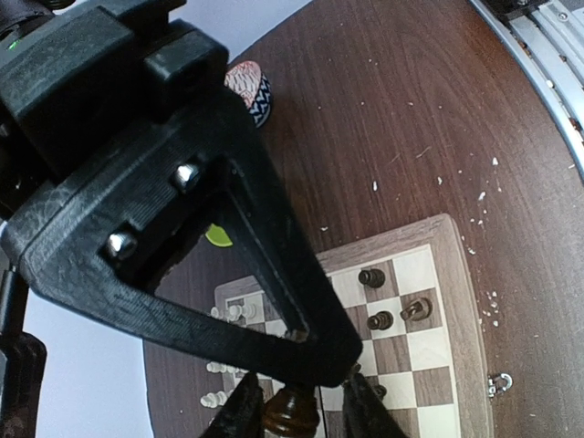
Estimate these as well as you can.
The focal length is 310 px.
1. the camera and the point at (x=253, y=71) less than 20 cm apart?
no
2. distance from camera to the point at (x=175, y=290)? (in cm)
47.6
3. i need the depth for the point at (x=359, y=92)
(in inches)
12.8
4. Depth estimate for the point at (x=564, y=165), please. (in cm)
18.2
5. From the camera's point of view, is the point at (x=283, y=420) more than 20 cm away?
no
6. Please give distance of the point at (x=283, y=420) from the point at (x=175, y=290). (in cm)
45.2
